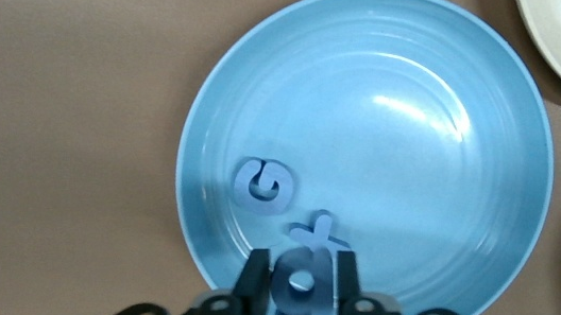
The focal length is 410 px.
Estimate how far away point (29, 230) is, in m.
0.221
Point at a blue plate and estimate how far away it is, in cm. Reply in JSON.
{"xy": [371, 123], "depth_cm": 23.0}
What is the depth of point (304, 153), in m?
0.228
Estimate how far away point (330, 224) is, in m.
0.235
